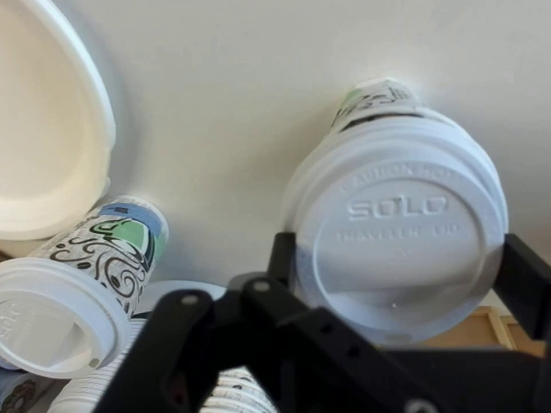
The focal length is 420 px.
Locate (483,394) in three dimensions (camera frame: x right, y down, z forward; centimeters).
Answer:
(4.1, 3.7, 7.9)

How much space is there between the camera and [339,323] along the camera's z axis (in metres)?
0.094

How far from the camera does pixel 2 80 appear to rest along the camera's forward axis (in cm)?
32.4

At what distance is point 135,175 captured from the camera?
349mm

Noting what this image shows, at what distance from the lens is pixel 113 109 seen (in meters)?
0.322

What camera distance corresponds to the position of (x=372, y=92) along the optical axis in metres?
0.242

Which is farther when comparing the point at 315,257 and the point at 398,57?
the point at 398,57

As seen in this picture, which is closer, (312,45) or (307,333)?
(307,333)

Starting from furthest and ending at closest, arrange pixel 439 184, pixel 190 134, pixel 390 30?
pixel 190 134
pixel 390 30
pixel 439 184

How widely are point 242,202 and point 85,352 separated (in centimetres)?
15.0

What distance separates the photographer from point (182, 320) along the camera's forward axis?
0.105 meters

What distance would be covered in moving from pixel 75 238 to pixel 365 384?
0.259 metres

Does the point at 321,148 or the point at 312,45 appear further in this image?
the point at 312,45

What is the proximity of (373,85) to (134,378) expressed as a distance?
226mm

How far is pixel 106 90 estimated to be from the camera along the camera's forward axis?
0.315m

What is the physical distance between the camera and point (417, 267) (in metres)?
0.150

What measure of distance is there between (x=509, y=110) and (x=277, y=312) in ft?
0.821

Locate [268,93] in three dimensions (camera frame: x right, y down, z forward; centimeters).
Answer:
(-0.4, -7.9, 29.7)

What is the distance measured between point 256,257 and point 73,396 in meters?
0.168

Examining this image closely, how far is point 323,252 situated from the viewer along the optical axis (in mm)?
151

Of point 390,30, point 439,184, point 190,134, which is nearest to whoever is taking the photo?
point 439,184

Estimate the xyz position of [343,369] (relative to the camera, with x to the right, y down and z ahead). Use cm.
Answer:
(1.3, 3.1, 8.0)

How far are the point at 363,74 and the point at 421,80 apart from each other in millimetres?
39
